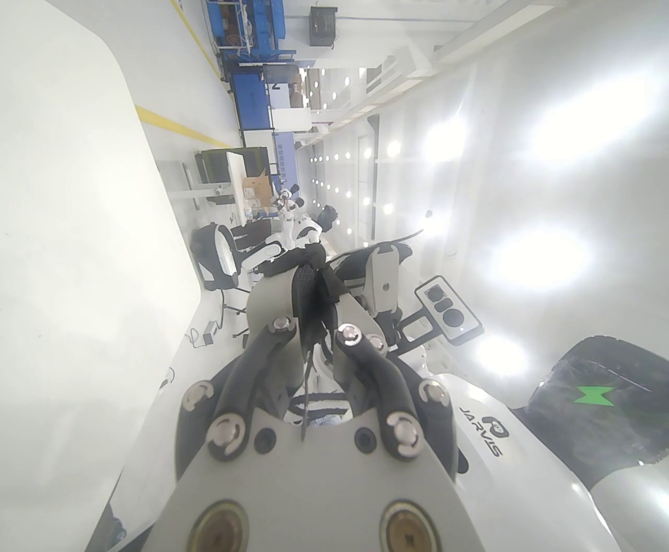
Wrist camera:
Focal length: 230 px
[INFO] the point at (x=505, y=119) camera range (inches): 149.2
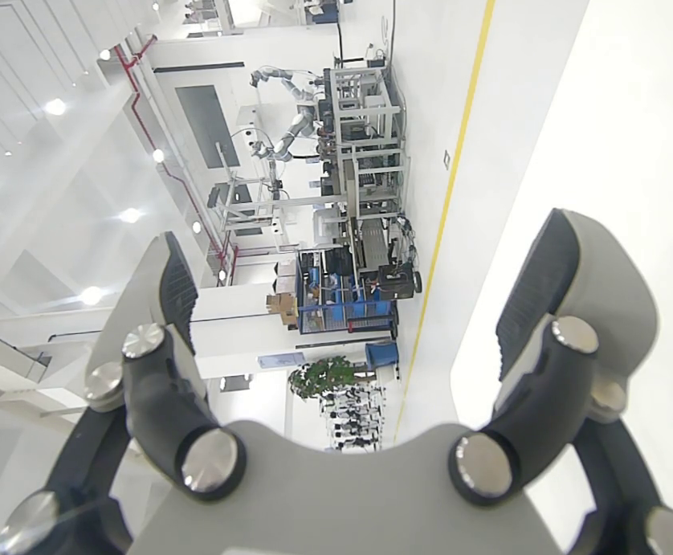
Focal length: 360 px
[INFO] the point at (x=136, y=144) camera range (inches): 224.4
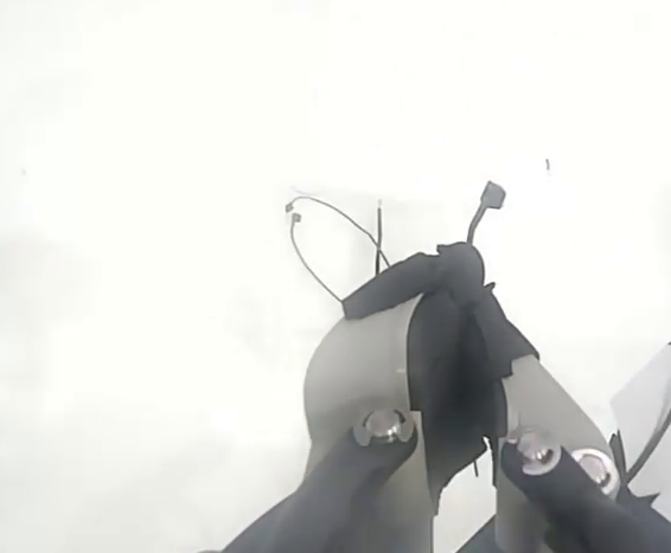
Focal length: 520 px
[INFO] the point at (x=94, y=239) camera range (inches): 11.2
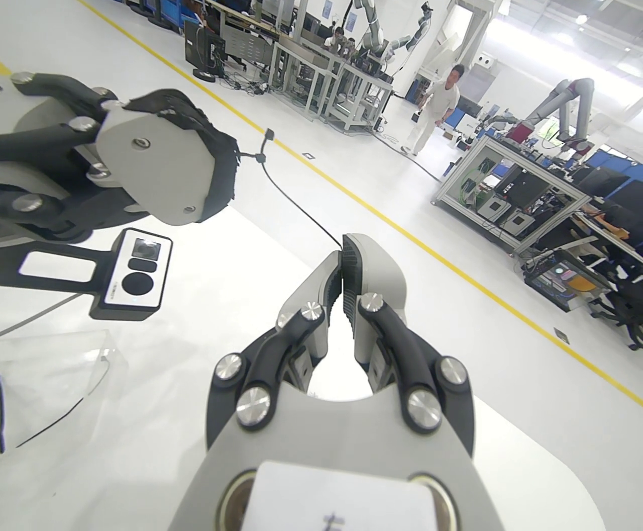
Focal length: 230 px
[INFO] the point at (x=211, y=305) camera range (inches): 13.3
